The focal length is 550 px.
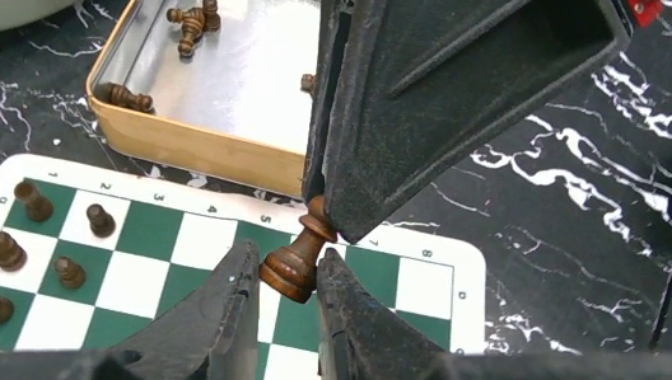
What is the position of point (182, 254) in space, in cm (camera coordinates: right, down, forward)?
(-9.9, 4.2, 34.8)

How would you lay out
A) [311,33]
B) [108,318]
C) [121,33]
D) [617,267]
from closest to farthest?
[108,318] → [121,33] → [617,267] → [311,33]

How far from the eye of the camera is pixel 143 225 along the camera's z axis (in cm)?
35.3

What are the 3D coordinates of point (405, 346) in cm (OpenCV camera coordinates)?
(1.0, 2.3, 8.0)

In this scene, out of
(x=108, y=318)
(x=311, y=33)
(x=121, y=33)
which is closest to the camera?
(x=108, y=318)

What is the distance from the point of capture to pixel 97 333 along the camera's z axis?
31.8 cm

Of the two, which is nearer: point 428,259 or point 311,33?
point 428,259

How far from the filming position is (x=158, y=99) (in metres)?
0.40

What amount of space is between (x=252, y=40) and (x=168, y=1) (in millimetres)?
77

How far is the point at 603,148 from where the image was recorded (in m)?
0.44

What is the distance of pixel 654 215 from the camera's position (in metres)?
0.42

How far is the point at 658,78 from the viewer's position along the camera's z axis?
48.9cm

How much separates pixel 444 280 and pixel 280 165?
0.13m

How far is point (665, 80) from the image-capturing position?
489 mm

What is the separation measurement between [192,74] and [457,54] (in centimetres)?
31.5

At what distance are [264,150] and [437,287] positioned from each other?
145 millimetres

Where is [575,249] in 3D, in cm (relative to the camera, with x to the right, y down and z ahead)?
(16.8, 4.2, 40.0)

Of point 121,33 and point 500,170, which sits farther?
point 500,170

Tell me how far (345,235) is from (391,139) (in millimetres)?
26

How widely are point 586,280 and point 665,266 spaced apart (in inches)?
2.53

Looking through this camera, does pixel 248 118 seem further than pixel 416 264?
Yes

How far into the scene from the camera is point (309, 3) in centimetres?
46.0

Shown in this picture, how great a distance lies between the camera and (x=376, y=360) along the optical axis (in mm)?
73
